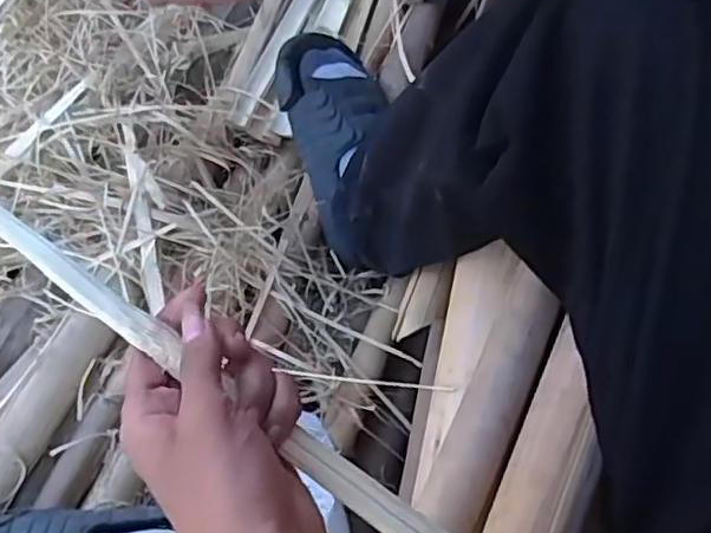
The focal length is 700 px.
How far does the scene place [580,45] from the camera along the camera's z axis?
361mm

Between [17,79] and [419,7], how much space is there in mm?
475

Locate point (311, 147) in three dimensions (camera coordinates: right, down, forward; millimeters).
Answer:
(-48, -126, 732)

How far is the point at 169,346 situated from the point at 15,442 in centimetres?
39.7

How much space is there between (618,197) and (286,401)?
0.740 ft

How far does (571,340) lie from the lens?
0.499 m

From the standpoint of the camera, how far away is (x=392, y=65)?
0.764 m

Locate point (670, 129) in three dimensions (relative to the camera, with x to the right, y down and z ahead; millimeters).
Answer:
(166, -73, 384)

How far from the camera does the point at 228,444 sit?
0.884 ft

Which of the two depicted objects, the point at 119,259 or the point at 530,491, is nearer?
the point at 530,491

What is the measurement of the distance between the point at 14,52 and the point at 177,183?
0.281 metres

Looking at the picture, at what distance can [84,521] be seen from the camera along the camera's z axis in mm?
602

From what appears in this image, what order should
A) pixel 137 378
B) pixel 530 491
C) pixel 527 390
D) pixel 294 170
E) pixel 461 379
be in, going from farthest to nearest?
pixel 294 170
pixel 461 379
pixel 527 390
pixel 530 491
pixel 137 378

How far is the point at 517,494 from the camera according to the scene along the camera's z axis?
46.5 cm

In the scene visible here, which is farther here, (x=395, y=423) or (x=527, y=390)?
(x=395, y=423)

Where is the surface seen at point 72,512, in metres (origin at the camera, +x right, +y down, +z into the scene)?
(-0.253, 0.219, 0.613)

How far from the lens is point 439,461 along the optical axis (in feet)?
1.611

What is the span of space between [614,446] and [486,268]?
0.198 metres

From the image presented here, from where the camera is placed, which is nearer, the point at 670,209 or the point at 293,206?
the point at 670,209

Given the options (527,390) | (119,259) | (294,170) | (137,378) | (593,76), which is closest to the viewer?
(137,378)

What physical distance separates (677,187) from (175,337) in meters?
0.282

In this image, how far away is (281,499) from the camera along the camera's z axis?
279 millimetres

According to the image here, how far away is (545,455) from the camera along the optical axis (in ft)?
1.535
